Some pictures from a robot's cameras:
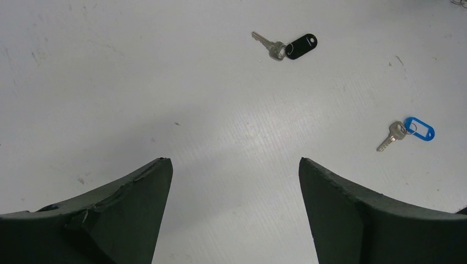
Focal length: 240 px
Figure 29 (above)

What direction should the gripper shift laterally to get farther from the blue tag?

left

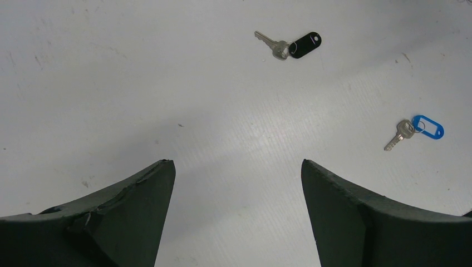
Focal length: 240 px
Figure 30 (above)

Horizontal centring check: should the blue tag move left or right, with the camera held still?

left

